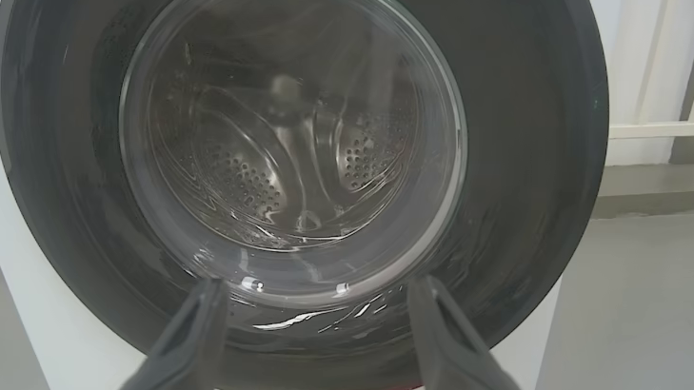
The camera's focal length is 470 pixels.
Out of the surface at (89,346) and the surface at (415,25), the one further from the camera is the surface at (89,346).
Out of the surface at (69,293) and the surface at (68,74), the one further from the camera is the surface at (69,293).
Out of the surface at (566,180) and the surface at (344,195), the one further from the camera is the surface at (344,195).
From the surface at (35,204) to the surface at (344,195) it is 30 cm.
The scene depth at the surface at (35,204) is 41 cm.
